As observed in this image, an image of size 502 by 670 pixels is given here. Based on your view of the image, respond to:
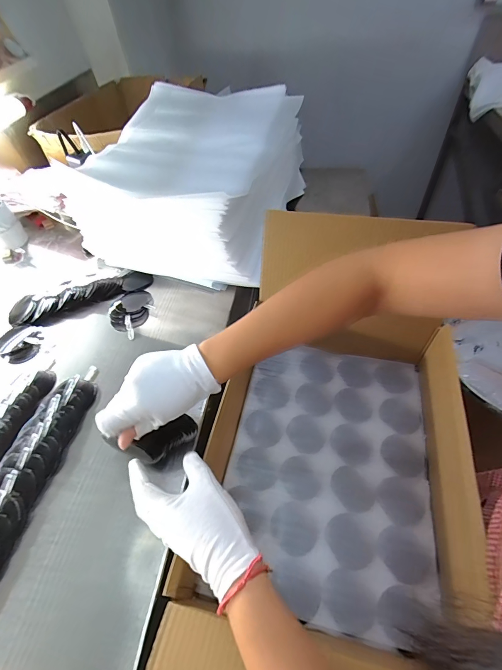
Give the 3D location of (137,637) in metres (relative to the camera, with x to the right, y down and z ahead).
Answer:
(-0.106, 0.282, 0.303)

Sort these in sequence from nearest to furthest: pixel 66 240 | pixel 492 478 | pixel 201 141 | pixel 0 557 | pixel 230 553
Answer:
1. pixel 230 553
2. pixel 0 557
3. pixel 492 478
4. pixel 201 141
5. pixel 66 240

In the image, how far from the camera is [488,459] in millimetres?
842

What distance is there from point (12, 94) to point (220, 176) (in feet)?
2.111

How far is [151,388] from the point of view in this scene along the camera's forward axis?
0.326 m

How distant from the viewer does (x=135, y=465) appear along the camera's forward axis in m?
0.332

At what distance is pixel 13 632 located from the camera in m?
0.308

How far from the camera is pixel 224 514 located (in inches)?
10.94

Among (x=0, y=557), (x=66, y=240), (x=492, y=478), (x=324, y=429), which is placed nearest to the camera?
(x=0, y=557)

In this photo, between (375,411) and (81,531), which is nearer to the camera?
(81,531)

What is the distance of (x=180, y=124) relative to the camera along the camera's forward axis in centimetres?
64.9

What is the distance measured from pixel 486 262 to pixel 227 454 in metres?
0.417

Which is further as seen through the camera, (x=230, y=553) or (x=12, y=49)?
(x=12, y=49)

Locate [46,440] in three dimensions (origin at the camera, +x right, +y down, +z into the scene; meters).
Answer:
(-0.259, 0.133, 0.409)

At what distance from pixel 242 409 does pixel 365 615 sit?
12.20 inches

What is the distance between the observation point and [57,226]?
2.539 ft

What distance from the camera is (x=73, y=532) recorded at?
357 millimetres

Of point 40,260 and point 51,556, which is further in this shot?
point 40,260

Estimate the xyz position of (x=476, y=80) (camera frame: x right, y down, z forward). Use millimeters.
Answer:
(894, -1007, 1286)

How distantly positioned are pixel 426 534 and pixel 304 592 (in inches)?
7.07

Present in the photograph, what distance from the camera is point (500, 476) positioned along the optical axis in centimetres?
42.4

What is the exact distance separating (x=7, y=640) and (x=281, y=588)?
28.8cm

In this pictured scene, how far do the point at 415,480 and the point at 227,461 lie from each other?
283mm
